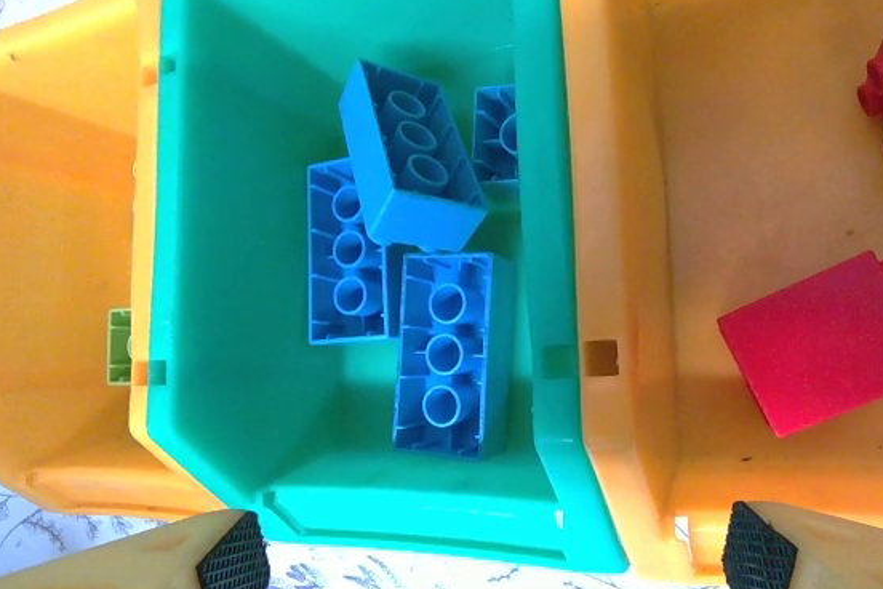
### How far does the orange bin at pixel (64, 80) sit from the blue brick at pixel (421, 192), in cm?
It comes to 15.6 centimeters.

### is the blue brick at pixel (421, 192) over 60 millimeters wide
No

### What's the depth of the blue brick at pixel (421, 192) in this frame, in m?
It's 0.184 meters away.

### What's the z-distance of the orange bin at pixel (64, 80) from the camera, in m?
The depth is 0.232 meters.

